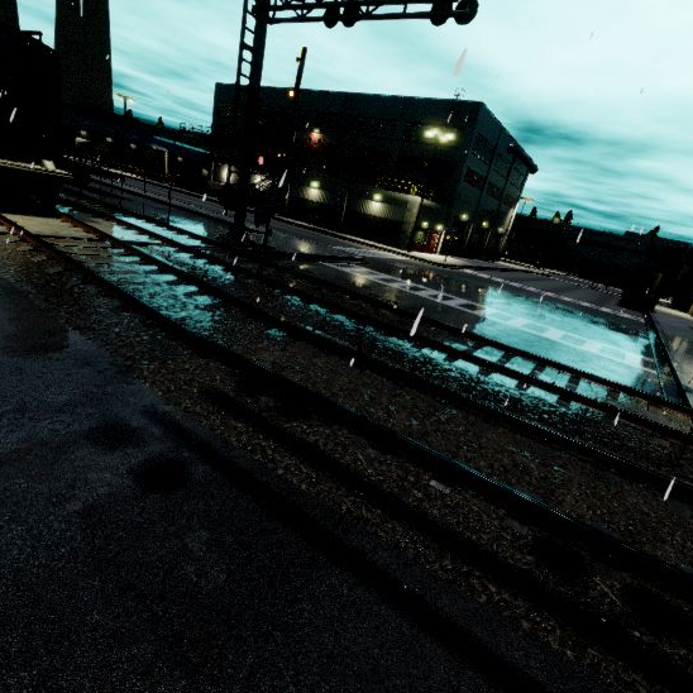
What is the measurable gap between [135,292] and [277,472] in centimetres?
627

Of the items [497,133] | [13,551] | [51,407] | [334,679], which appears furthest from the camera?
[497,133]

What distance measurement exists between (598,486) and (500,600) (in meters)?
2.68

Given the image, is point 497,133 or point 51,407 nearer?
point 51,407

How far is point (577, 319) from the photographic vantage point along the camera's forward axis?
2157 centimetres

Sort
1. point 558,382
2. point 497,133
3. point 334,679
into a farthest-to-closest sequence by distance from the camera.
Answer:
point 497,133
point 558,382
point 334,679

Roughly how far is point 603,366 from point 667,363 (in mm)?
4551

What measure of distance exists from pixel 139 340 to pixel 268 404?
265 cm

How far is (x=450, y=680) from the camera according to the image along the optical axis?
99.8 inches

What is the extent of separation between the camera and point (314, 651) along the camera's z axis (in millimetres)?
2548

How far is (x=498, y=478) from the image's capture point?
15.3 feet

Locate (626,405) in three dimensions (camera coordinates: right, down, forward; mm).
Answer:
(5936, 1257, 8361)

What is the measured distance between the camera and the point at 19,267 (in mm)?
8701

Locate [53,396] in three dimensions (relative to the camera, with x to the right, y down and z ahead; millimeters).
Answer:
(-3353, 584, 4702)

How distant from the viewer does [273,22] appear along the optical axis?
1537 cm

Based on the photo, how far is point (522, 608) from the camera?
3.08 meters

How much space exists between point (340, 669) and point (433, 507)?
1.79m

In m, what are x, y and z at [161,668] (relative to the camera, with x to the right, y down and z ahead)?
(-1.09, 1.89, 2.30)

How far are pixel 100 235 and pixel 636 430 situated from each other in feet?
47.8

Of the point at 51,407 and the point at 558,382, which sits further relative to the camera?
the point at 558,382

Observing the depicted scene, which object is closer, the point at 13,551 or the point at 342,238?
the point at 13,551

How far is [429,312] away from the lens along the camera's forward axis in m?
14.2

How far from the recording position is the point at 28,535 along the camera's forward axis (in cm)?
295
